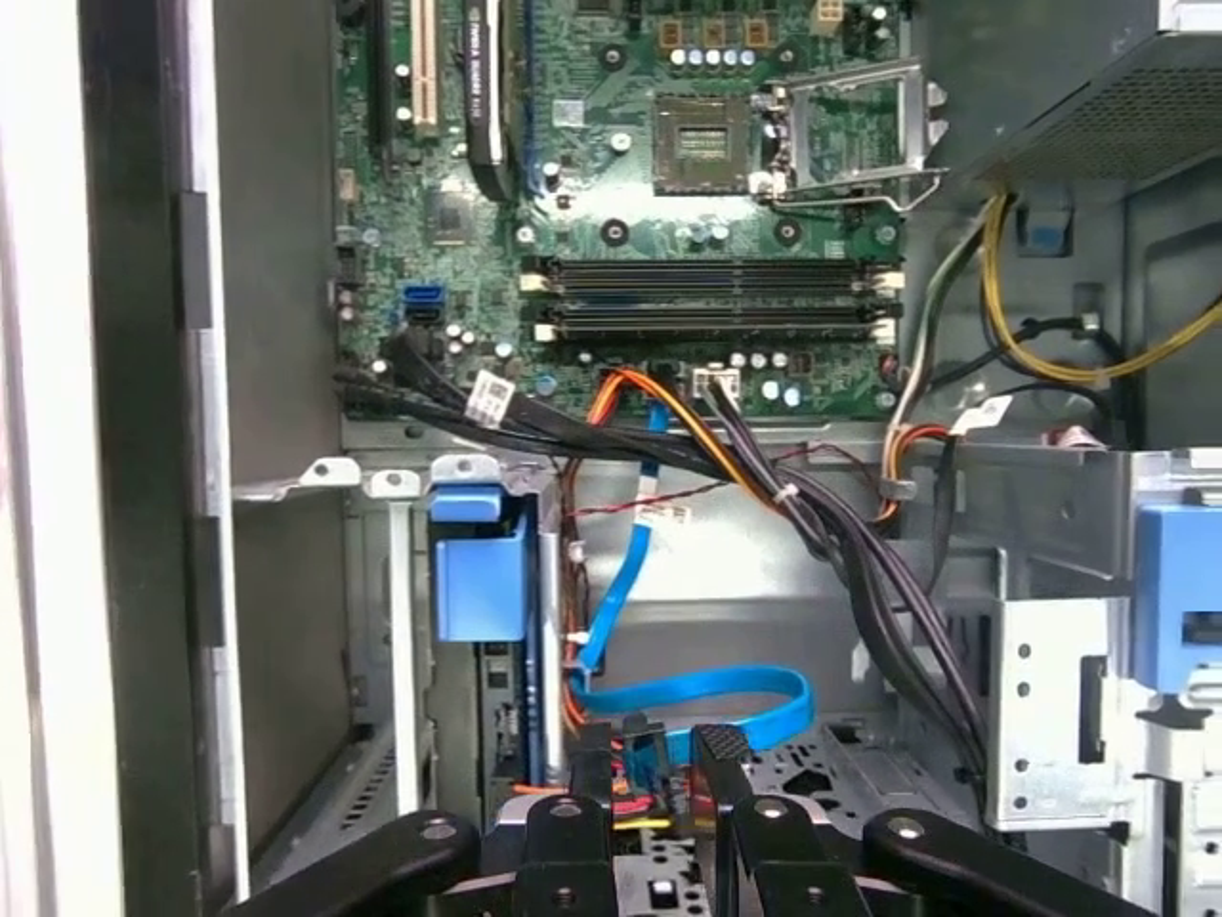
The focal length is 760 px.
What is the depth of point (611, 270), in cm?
32.2
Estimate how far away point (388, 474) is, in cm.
19.1
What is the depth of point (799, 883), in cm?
9.1
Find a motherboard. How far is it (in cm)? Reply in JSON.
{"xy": [566, 172], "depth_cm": 32.8}
